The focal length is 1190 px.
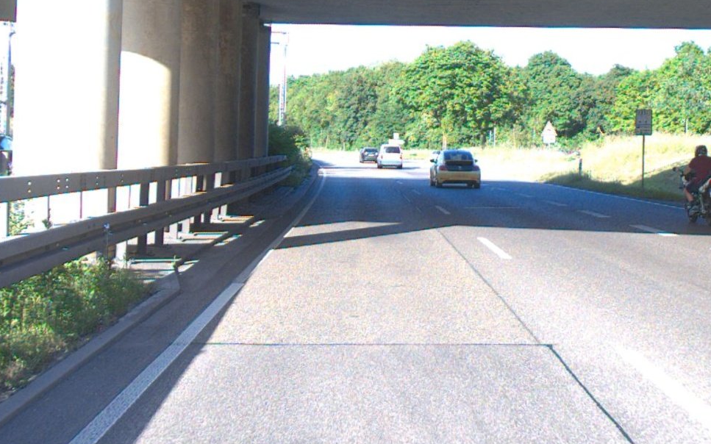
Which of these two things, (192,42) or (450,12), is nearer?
(192,42)

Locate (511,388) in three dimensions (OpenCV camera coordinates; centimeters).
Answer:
(103, 104, 788)

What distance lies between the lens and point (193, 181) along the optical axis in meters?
20.4

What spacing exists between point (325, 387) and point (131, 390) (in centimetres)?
126

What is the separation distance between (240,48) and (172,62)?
1073 cm

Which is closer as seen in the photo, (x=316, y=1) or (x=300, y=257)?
(x=300, y=257)

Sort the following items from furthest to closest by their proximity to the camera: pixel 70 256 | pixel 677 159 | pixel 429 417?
pixel 677 159, pixel 70 256, pixel 429 417

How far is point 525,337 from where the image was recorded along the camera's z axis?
33.0 ft

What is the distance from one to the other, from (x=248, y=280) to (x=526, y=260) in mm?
4606

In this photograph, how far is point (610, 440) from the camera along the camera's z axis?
6.48 meters

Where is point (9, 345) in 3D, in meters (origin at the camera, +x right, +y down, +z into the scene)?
(-2.27, 0.76, 7.97)

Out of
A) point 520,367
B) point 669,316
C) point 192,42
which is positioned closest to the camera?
point 520,367

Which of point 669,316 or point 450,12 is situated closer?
point 669,316

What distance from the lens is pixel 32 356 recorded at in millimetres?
8148

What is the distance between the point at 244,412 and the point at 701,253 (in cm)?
1232

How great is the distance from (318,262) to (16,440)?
10.4m

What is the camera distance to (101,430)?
266 inches

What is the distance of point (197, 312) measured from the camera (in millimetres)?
11591

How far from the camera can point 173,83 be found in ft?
65.9

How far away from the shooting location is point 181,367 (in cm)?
876

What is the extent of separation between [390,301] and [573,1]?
19.7 m

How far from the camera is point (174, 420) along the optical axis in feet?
22.9

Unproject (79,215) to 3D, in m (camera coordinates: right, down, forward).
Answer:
(-2.83, -0.08, 12.37)
